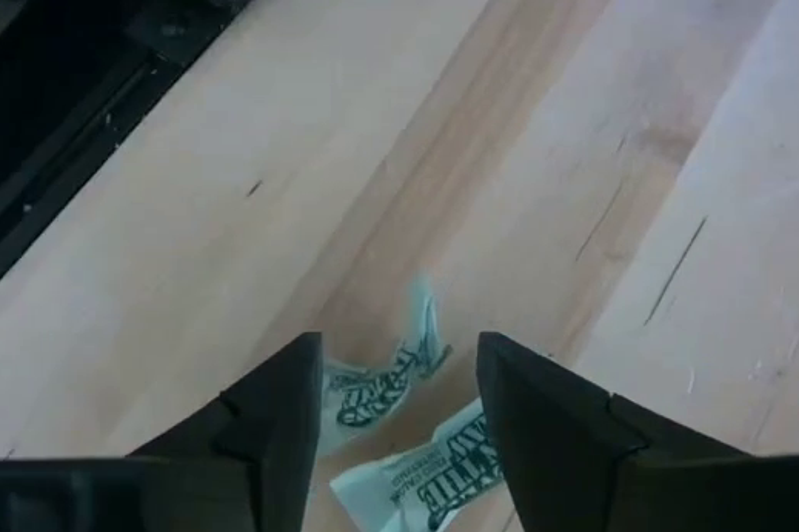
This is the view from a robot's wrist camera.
**tell me up or down in the wrist image to point at the green-white packet at pixel (405, 492)**
It's down.

**In this picture, how far from the camera is the green-white packet at pixel (405, 492)? No need to be exact.**
About 114 mm.

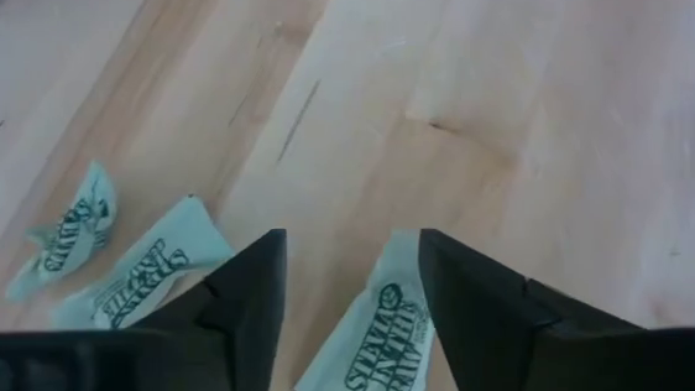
**tell me up or down in the wrist image to point at the green-white packet at pixel (366, 371)**
It's down.

**In this picture, how far from the camera is the green-white packet at pixel (366, 371)? No need to be exact.**
About 120 mm.

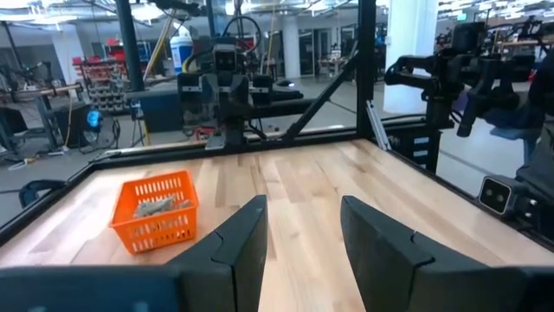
**tell me up or down in the wrist image to point at the basket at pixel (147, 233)**
It's down.

**In this picture, how far from the camera is the basket? No need to be exact.**
About 375 mm.

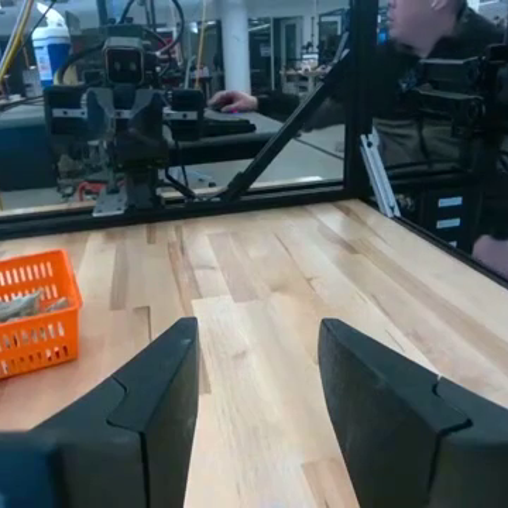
**tell me up or down in the wrist image to point at the basket at pixel (11, 347)**
It's down.

**In this picture, how far from the camera is the basket at pixel (11, 347)? No need to be exact.**
About 373 mm.

